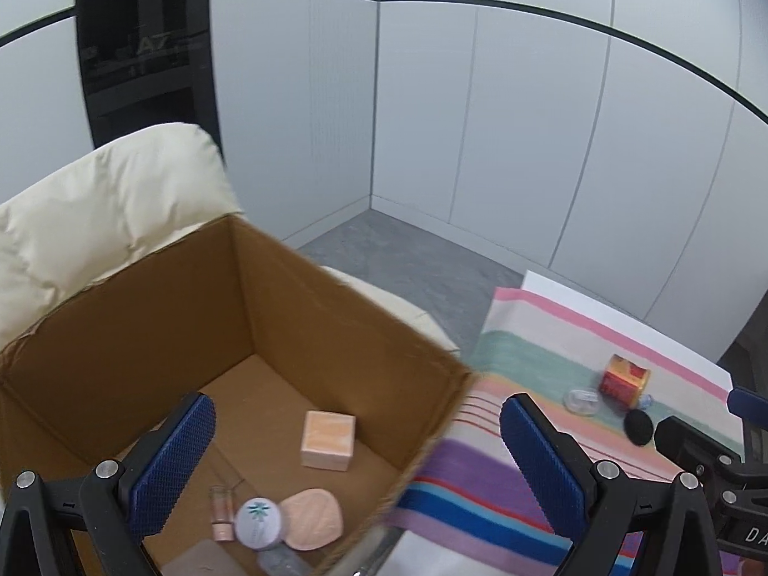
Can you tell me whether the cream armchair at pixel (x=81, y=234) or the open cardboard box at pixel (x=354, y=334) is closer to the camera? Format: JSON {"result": "open cardboard box"}
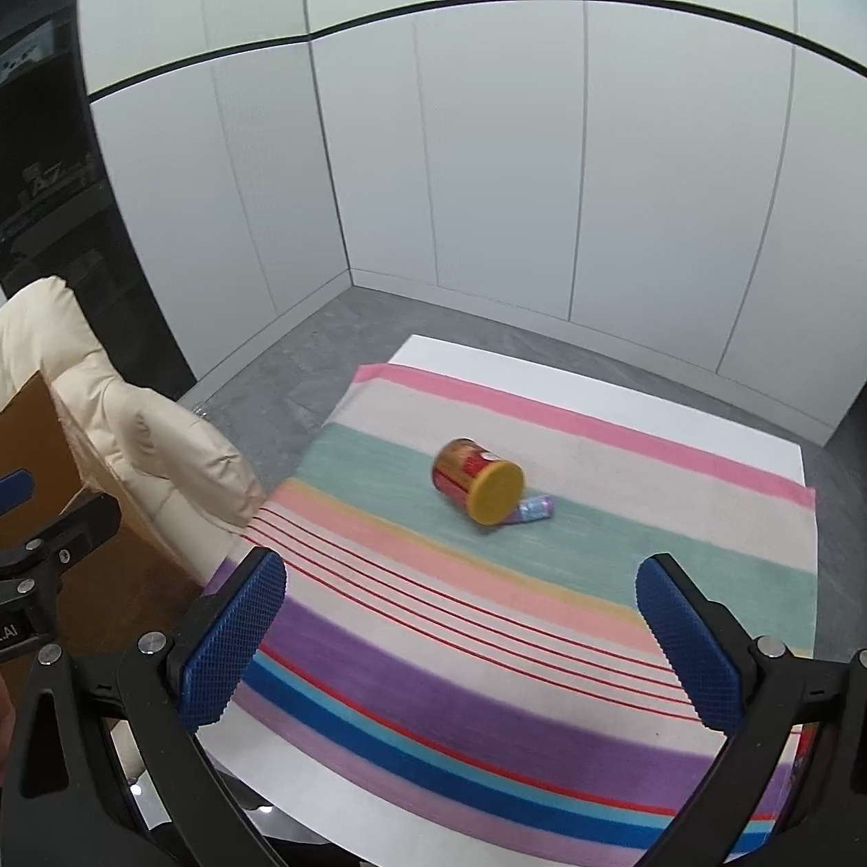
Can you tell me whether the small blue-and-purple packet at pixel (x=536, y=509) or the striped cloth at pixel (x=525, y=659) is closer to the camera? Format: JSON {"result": "striped cloth"}
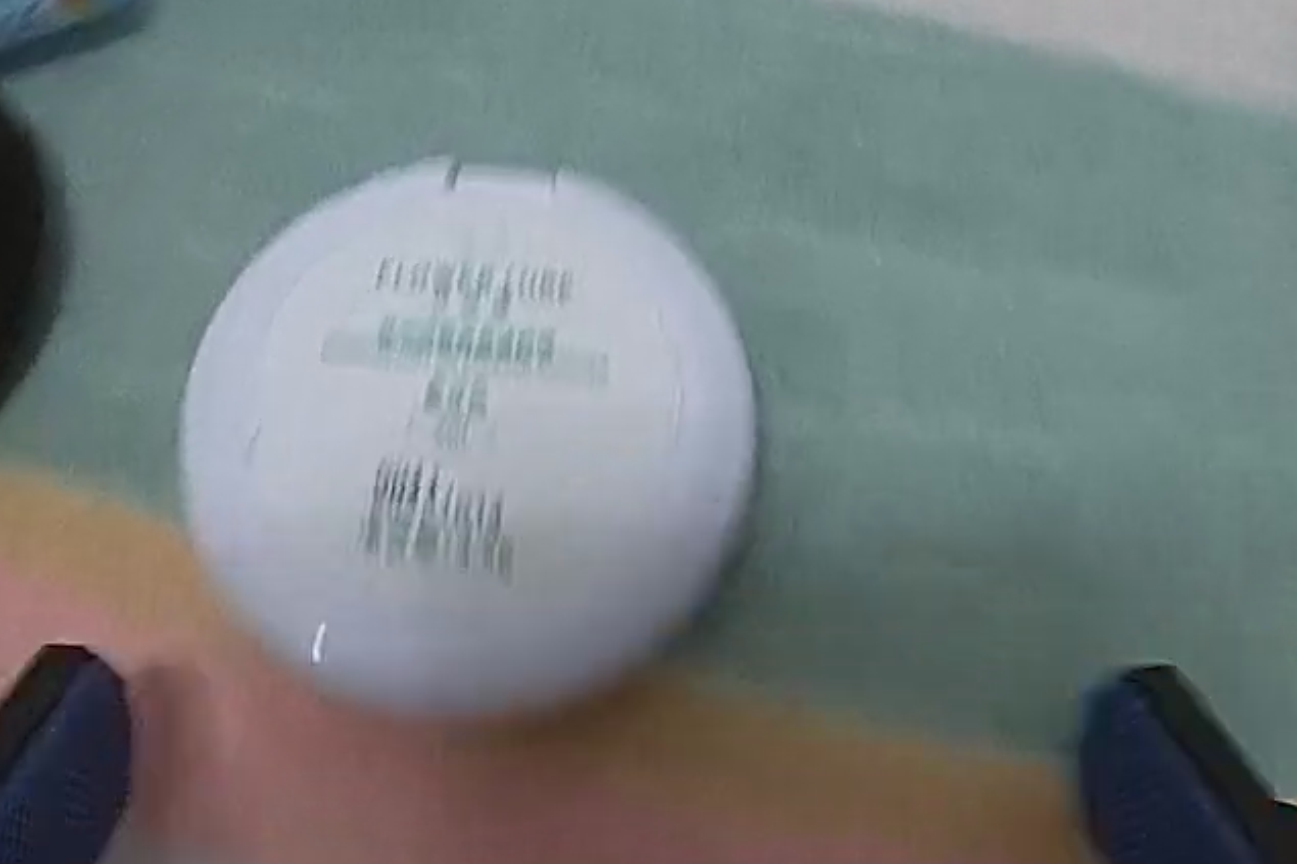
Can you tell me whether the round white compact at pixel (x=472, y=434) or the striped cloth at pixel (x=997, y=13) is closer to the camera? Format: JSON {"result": "round white compact"}
